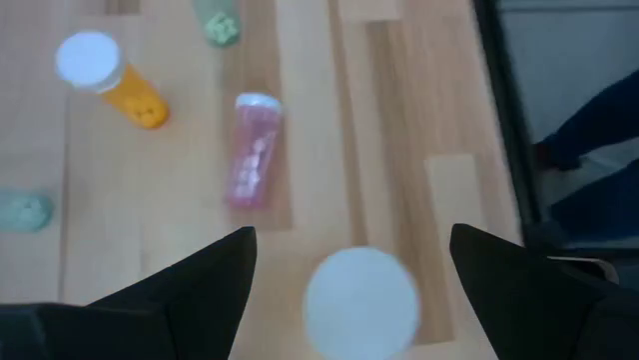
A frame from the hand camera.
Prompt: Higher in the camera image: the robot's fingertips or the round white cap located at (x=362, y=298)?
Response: The robot's fingertips.

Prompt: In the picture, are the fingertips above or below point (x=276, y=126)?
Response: Below.

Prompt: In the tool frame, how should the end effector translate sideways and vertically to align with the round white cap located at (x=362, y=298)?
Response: 0.5 cm to the right and 2.9 cm down.

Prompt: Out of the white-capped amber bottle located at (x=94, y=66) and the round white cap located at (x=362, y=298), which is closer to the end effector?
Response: The round white cap.

